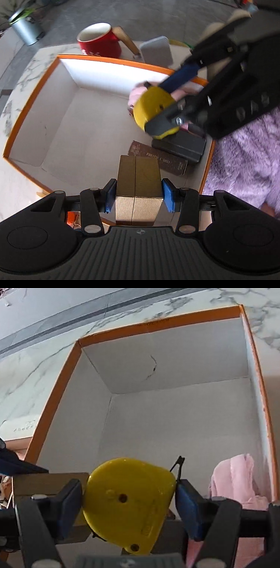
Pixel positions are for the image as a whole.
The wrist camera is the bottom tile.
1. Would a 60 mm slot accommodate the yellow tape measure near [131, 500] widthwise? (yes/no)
yes
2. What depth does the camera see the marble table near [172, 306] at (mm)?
574 mm.
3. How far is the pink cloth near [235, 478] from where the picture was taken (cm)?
It's 20.7 cm away.
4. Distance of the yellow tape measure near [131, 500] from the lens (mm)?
122 mm.
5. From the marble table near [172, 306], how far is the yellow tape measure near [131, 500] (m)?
About 0.543 m.
